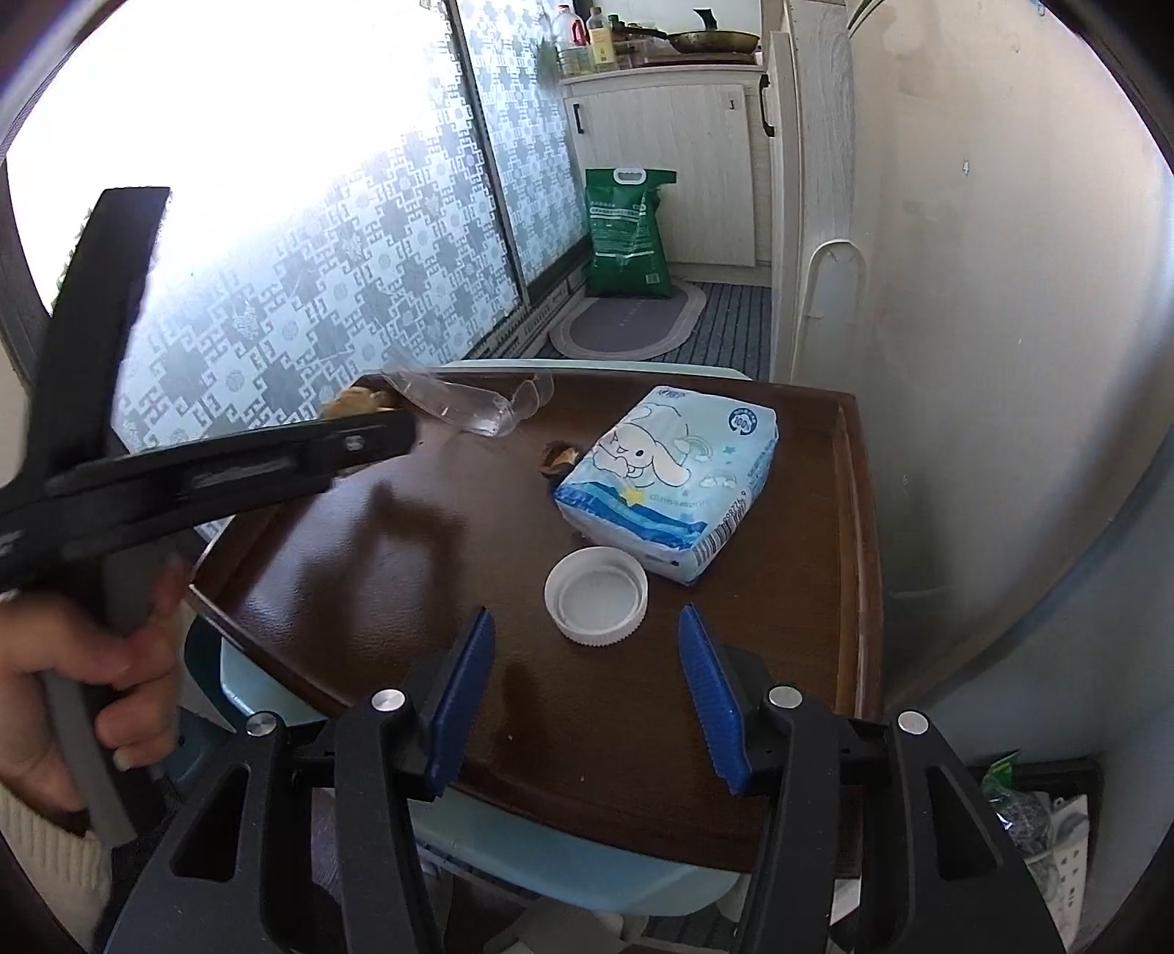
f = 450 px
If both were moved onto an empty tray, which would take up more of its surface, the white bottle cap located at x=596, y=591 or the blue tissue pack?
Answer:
The blue tissue pack
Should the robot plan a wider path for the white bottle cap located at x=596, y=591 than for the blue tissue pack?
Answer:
No
